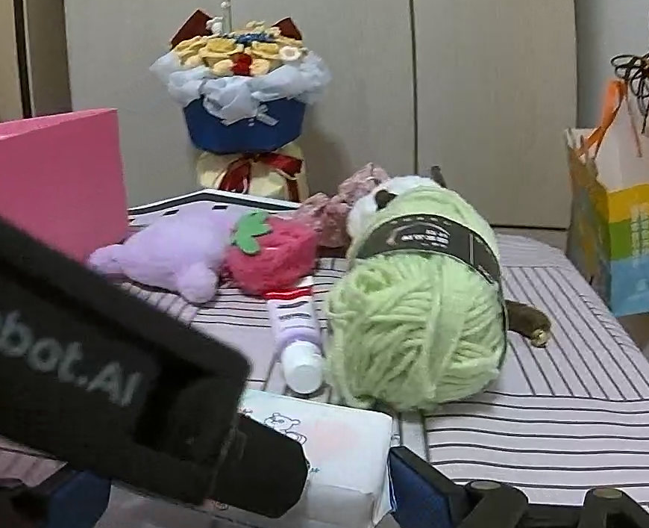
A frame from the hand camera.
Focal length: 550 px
**Question:** Measure the flower bouquet located at [242, 103] to the spot at pixel [0, 116], straight line. Use mm.
**Answer:** About 782 mm apart.

**Question:** What's the z-distance of the colourful paper bag located at [624, 227] from the camera? Use mm.
**Answer:** Roughly 667 mm from the viewpoint.

**Question:** the depth at the flower bouquet located at [242, 103]? Use mm.
**Answer:** 807 mm or so.

**Question:** Which has the larger distance to the camera, the spot at pixel [317, 459] or the spot at pixel [0, 116]?
**Answer:** The spot at pixel [0, 116] is farther.

**Question:** Looking at this photo, what's the depth of the spot at pixel [71, 216]? Use mm.
**Answer:** Looks like 378 mm.

**Question:** Depth estimate for the spot at pixel [594, 63], please. Use mm.
**Answer:** Approximately 985 mm.

